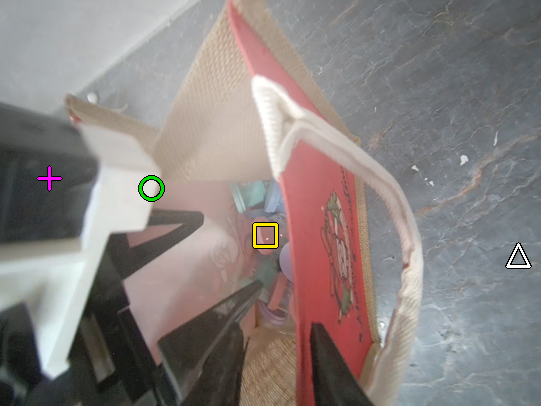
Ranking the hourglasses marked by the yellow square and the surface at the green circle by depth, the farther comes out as the hourglasses marked by the yellow square.
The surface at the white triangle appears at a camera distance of 22.4 centimetres.
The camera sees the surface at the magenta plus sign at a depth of 6.7 centimetres.
